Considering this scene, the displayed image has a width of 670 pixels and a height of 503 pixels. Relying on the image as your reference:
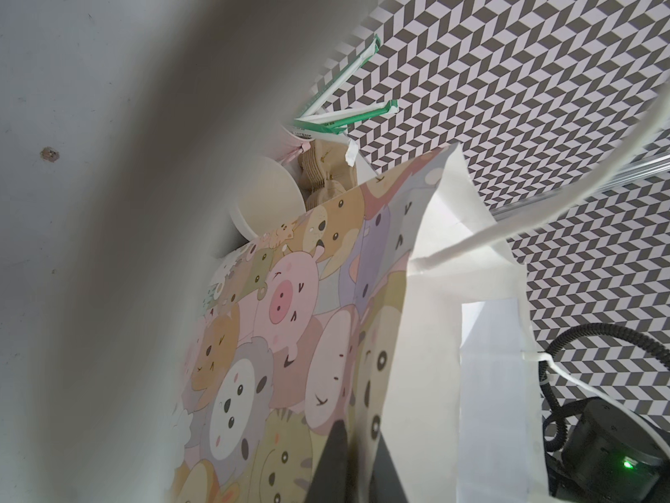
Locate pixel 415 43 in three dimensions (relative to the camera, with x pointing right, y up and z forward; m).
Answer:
(0.149, 0.351, 0.532)

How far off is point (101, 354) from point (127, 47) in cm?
30.4

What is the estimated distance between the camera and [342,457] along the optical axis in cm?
6.9

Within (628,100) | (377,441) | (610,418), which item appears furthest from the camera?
(628,100)

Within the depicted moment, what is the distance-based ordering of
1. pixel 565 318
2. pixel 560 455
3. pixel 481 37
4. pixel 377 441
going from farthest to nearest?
pixel 565 318 > pixel 481 37 > pixel 560 455 > pixel 377 441

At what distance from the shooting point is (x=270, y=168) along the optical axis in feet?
0.987

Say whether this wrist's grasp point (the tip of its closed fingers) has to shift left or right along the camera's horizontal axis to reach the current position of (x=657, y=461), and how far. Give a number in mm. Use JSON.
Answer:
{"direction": "right", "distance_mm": 250}

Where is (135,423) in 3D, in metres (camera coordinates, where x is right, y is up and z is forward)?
(-0.177, -0.144, 0.246)

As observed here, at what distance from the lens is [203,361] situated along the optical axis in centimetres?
21.3

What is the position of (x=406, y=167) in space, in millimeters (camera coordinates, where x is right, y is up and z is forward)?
(33, 35, 128)

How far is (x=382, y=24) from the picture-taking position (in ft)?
1.684

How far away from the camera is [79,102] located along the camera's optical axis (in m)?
0.284

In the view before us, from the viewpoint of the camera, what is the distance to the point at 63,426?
0.214m

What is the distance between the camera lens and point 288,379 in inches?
5.22

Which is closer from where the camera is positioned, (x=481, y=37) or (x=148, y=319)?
(x=148, y=319)

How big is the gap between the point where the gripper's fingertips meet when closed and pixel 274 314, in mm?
89

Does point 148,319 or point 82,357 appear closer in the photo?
point 82,357

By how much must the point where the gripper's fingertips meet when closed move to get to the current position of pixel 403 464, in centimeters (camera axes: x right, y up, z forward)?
(3.4, -5.3, 5.7)

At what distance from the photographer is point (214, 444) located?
0.519ft

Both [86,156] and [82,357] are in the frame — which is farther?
[86,156]

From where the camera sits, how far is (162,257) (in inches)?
11.87

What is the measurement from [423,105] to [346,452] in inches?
26.67

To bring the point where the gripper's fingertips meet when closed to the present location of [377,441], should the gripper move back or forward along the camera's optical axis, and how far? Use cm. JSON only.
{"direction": "back", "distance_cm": 1.9}

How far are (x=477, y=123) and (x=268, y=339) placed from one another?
681 millimetres

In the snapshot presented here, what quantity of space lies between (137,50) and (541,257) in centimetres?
94.4

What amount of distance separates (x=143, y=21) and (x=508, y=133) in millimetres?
693

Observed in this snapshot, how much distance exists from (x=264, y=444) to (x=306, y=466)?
33 mm
